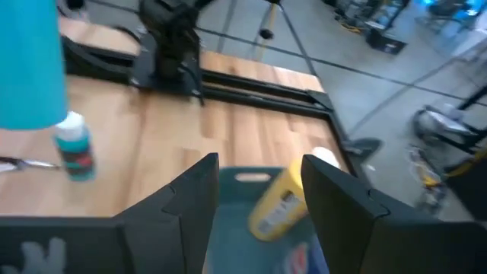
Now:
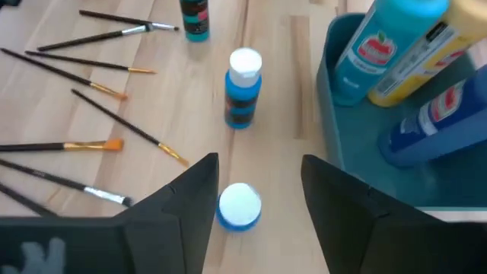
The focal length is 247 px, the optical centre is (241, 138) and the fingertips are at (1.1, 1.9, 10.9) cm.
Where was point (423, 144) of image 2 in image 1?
out of view
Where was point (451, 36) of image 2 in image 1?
[298, 201]
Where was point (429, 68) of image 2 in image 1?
[291, 218]
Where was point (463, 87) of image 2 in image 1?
[308, 253]
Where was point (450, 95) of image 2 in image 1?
[301, 257]
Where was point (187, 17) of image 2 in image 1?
[67, 163]
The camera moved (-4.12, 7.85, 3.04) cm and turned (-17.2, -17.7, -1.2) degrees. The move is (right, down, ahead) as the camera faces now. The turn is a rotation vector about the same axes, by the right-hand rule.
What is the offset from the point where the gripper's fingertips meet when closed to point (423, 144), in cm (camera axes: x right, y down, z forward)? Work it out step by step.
Match in image 1: out of view, so can't triangulate
Estimated depth ≈ 22.9 cm
Right of the camera ≈ 17.1 cm
Down from the camera ≈ 0.6 cm
From the fingertips = (right, down, depth) - fingertips = (17.1, 0.6, 22.9) - (1.1, 1.9, 10.9) = (16.0, -1.3, 12.0) cm
Would the fingertips close on that exact spot? no
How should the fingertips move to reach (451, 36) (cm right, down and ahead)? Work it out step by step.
Match in image 1: (298, 201)
Lens distortion: small
With the camera's turn undone = (298, 201) rotated by (17.2, 17.7, 1.2) degrees = (384, 130)
Parallax in y = 130 - 36 = 94 px
Pixels from centre = 130 - 138 = -8 px
Depth = (focal length × move down - pixels from centre × move ahead) / parallax = (247 × 7.85 - (-8) × 3.04) / 94 = (1938.95 - (-24.32)) / 94 = 1963.27 / 94 = 20.9 cm
Right of the camera ≈ 18.0 cm
Down from the camera ≈ -8.7 cm
From the fingertips = (right, down, depth) - fingertips = (18.0, -8.7, 20.9) - (1.1, 1.9, 10.9) = (16.9, -10.6, 10.0) cm
Would the fingertips close on that exact spot? no
